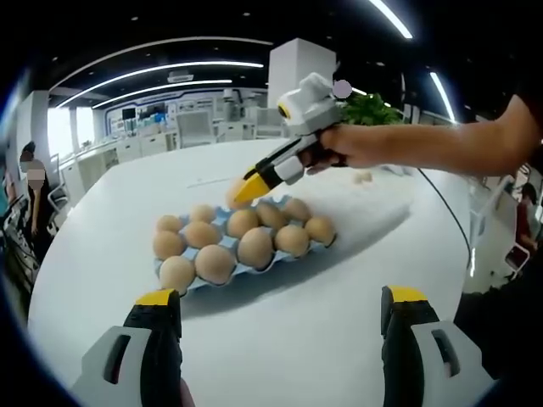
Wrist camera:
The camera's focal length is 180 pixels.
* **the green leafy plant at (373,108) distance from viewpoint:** 62.7cm.
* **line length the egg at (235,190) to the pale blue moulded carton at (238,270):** 11.7cm.
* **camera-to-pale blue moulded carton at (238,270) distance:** 17.1cm.
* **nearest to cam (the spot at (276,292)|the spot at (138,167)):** The spot at (276,292).
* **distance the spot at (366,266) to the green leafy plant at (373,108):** 72.3cm.
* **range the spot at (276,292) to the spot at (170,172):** 55.7cm.
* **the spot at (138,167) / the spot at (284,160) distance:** 75.6cm.
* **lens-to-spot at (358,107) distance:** 65.8cm.
